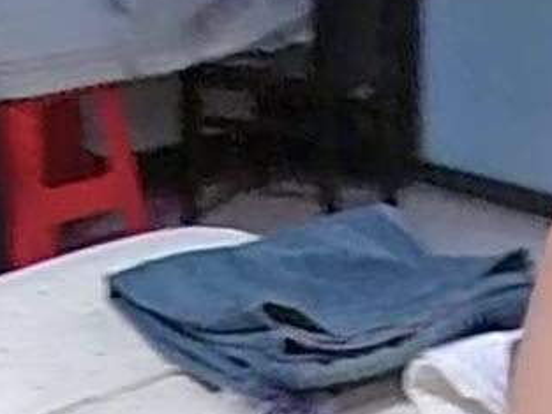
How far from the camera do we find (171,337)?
1.03m

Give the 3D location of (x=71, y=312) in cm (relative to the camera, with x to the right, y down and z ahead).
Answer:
(-20.5, 10.6, 115.0)

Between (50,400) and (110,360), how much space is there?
0.08m

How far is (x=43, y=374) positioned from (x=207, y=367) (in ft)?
0.52

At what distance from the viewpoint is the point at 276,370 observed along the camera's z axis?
34.78 inches

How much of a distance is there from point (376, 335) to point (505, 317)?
0.382ft

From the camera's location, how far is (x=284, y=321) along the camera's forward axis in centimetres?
91.4

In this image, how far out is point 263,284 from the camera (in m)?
1.09

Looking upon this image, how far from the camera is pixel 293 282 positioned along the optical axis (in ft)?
3.56

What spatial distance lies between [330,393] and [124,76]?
6.888ft

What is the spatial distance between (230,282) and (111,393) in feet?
0.58

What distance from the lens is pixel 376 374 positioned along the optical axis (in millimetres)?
931

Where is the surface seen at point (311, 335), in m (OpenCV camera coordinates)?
(0.029, 0.105, 0.924)

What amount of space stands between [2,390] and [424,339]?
36.6 centimetres

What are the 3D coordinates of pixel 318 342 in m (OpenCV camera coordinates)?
(0.035, 0.110, 0.919)

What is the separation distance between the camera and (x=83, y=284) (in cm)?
119.7

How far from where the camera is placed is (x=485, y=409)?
0.81 meters

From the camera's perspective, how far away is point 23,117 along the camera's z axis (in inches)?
108.14
